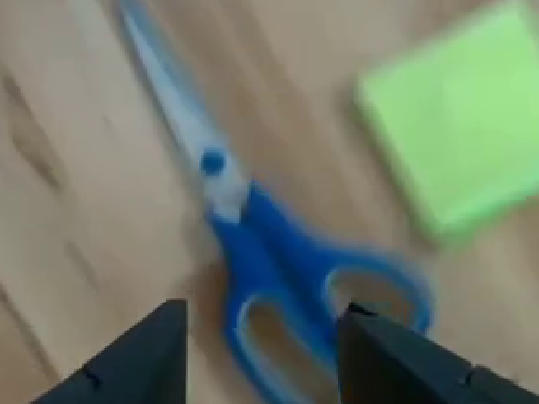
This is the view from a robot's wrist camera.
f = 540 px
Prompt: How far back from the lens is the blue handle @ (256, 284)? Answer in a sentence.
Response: The camera sees the blue handle @ (256, 284) at a depth of 21.6 cm.

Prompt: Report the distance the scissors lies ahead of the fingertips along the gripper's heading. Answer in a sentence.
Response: The scissors lie ahead of the gripper tips, along the gripper axis, by 10.3 cm.

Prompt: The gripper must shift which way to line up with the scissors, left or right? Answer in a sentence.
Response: From the hand's current position, the scissors are to the right.

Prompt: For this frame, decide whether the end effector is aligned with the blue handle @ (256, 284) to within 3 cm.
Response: no

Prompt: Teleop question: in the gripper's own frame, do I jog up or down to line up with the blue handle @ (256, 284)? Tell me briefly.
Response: Shift down.

